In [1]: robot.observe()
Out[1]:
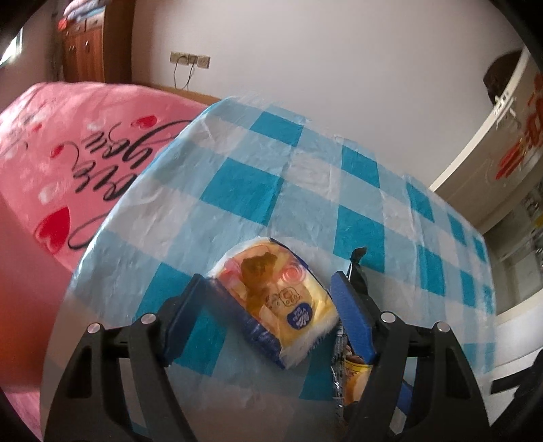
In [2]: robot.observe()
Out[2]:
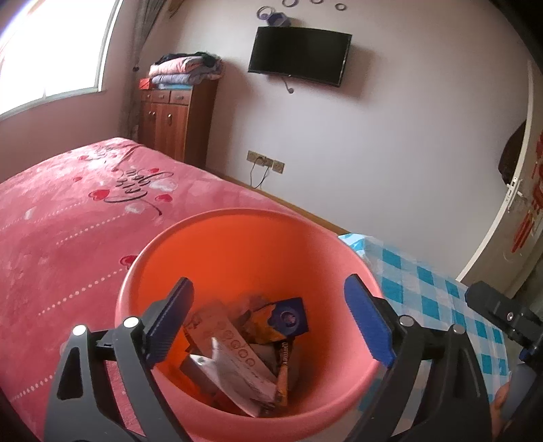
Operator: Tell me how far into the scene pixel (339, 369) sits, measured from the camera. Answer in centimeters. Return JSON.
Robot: {"result_cm": 14.2}
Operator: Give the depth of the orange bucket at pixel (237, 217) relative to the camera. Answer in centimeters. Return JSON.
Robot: {"result_cm": 23.3}
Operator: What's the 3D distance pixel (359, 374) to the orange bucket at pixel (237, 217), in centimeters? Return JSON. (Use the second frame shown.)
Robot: {"result_cm": 19.6}
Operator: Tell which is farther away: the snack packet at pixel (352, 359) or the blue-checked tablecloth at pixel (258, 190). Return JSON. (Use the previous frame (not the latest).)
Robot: {"result": "blue-checked tablecloth"}
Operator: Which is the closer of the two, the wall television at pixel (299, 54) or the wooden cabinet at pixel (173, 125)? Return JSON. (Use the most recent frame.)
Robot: {"result": "wall television"}
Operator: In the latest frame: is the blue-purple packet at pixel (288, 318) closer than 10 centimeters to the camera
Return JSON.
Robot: {"result": false}
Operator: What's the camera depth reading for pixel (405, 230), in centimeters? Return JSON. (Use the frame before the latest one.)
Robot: {"result_cm": 20.1}
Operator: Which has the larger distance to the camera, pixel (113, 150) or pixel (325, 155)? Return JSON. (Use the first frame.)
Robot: {"result": "pixel (113, 150)"}
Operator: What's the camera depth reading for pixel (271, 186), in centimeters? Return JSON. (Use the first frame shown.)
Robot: {"result_cm": 17.9}
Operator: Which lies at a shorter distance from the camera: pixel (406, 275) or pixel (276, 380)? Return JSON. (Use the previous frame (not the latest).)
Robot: {"result": "pixel (276, 380)"}
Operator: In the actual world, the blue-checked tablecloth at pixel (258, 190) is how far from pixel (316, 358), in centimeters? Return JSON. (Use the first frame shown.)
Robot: {"result_cm": 13.6}
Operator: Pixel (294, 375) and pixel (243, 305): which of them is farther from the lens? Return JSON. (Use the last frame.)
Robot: {"result": "pixel (243, 305)"}
